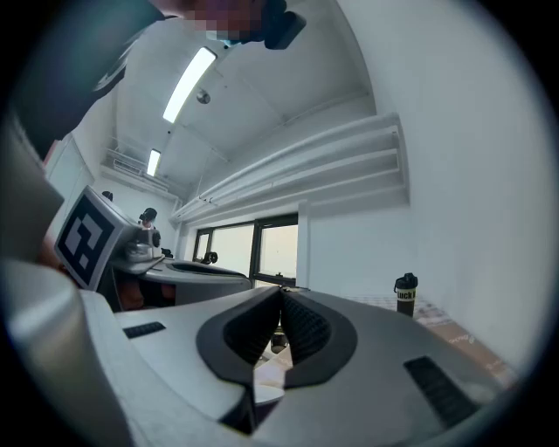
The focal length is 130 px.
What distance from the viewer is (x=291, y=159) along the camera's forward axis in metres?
1.150

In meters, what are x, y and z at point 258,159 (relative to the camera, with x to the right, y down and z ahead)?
(-0.337, -0.947, 1.926)

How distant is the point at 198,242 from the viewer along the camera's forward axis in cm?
347.8

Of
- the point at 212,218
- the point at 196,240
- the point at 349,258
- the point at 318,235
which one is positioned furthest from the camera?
the point at 196,240

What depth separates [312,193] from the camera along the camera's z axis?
1385 mm

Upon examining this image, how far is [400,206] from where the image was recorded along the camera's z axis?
854 mm

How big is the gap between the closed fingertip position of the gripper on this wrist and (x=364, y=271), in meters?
1.104

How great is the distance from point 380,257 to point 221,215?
2494mm

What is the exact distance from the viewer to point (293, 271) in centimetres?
158.0

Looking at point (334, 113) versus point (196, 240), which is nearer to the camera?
point (334, 113)

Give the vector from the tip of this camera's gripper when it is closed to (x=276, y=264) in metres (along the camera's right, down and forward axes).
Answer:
(-0.053, 0.548, 1.659)

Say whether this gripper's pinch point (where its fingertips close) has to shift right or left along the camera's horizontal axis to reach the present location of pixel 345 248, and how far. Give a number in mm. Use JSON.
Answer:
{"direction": "right", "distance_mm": 558}

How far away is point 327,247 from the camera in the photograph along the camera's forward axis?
3.750ft

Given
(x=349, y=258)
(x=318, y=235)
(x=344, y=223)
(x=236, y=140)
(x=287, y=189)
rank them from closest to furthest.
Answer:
1. (x=349, y=258)
2. (x=344, y=223)
3. (x=318, y=235)
4. (x=287, y=189)
5. (x=236, y=140)

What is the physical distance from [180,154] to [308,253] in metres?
3.439

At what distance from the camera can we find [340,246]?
108.0 centimetres

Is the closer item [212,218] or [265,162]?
[265,162]

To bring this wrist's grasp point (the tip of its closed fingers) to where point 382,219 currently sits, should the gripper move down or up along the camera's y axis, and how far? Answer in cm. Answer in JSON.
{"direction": "up", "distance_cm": 6.0}

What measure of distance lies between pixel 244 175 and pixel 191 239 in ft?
10.493

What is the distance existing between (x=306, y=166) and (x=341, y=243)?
0.758 metres

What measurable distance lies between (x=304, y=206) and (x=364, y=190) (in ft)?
1.992

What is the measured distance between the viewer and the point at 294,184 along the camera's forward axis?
149.6cm

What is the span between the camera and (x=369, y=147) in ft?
2.793

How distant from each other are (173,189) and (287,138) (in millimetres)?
4035

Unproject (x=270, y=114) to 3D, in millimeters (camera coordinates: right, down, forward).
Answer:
(-167, -1686, 1777)

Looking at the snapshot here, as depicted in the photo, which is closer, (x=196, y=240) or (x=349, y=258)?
(x=349, y=258)

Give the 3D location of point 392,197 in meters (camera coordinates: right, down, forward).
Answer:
(0.935, -0.190, 0.906)
